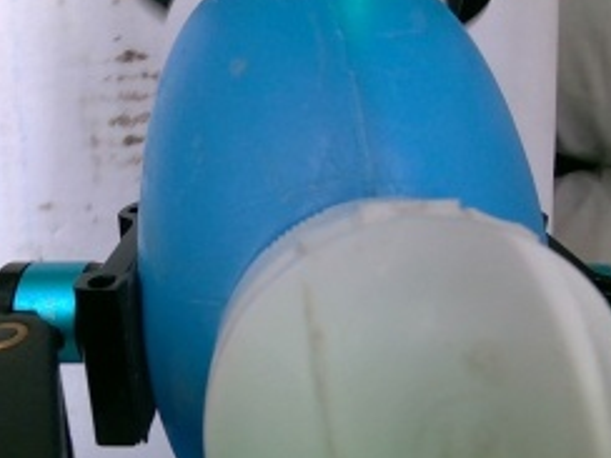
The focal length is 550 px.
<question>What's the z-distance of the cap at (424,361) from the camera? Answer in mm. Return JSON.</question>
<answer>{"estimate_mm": 63}</answer>
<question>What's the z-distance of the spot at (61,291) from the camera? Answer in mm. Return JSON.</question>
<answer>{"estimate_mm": 93}</answer>
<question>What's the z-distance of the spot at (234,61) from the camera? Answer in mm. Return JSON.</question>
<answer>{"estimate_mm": 91}</answer>
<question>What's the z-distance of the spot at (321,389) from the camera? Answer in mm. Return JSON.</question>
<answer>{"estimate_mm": 62}</answer>
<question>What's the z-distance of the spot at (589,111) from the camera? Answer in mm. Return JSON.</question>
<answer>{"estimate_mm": 461}</answer>
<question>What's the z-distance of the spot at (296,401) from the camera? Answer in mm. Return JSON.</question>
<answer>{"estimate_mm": 63}</answer>
